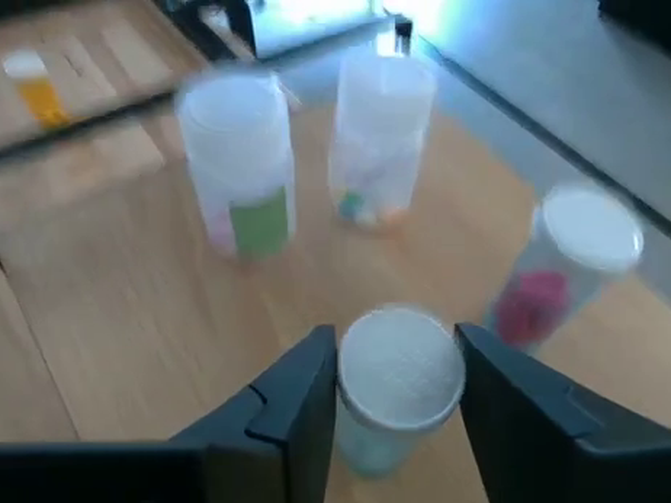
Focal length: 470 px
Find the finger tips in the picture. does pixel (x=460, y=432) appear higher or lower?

Pixel (x=460, y=432) is lower in the picture.

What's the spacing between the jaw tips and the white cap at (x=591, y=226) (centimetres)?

From the end effector fingertips to the white cap at (x=591, y=226) it is 5.8 centimetres.

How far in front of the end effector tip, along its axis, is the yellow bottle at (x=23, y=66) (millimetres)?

Moving straight along its axis, the tool tip reaches the level of the yellow bottle at (x=23, y=66) after 294 millimetres.

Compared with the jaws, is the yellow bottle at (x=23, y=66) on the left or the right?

From the hand's current position, the yellow bottle at (x=23, y=66) is to the left.

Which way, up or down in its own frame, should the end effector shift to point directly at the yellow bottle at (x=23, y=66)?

For pointing at the yellow bottle at (x=23, y=66), the required vertical shift in the end effector's frame is up.

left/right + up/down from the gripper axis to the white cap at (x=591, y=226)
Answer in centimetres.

To center the white cap at (x=591, y=226) on the tool axis, the gripper moves 4.9 centimetres to the right and 2.2 centimetres up.

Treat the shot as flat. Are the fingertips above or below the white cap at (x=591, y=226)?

In the shot, the fingertips are below the white cap at (x=591, y=226).

